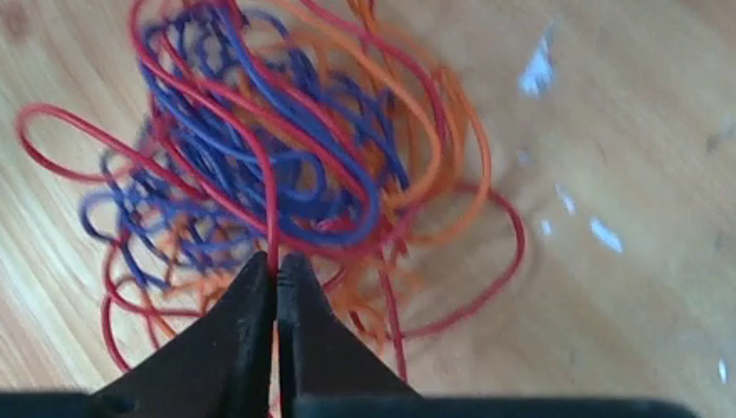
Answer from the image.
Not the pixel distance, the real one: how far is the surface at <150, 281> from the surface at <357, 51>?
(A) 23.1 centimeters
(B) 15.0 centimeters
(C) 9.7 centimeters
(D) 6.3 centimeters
C
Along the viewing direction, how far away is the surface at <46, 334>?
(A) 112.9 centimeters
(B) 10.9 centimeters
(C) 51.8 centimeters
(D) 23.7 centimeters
D
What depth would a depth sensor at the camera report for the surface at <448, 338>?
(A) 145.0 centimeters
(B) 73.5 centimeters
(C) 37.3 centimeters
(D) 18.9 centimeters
D
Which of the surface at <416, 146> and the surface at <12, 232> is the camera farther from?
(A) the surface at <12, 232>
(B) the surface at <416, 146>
A
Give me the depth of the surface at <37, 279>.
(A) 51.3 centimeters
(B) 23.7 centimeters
B
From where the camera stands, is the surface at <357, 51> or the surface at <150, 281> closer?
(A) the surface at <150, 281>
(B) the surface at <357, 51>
B
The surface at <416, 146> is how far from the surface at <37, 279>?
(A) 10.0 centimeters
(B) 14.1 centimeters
B
